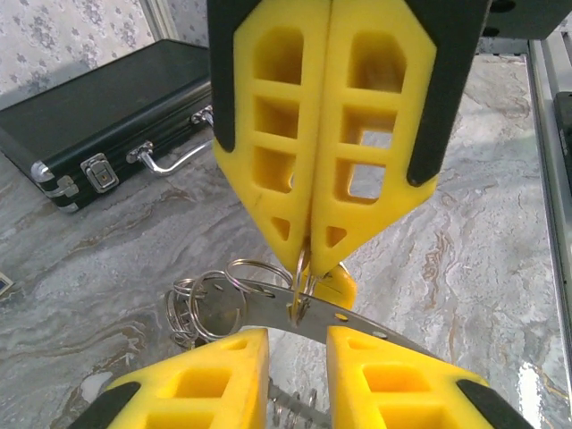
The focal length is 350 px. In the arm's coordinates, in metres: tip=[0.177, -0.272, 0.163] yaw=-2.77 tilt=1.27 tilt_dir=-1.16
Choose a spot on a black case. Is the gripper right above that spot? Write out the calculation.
Black case: at (70, 136)
Going straight down, the gripper lands: below the picture
Offset right in the picture ≈ -0.252 m
Offset up in the picture ≈ 0.285 m
Picture right, in the arm's axes = (cos(yaw), sin(yaw)) = (cos(-2.77), sin(-2.77)) = (-0.932, -0.363)
Picture up, in the arm's axes = (-sin(yaw), cos(yaw)) = (0.363, -0.932)
Move = offset right × picture right + offset up × picture up = -0.252 × (-0.932, -0.363) + 0.285 × (0.363, -0.932) = (0.338, -0.174) m
Goal = tip + move = (0.177, -0.272) + (0.338, -0.174) = (0.515, -0.446) m
Distance to move = √(0.338² + (-0.174)²) = 0.380 m
Lined up (within 0.02 m)? 0.380 ≥ 0.02, so no
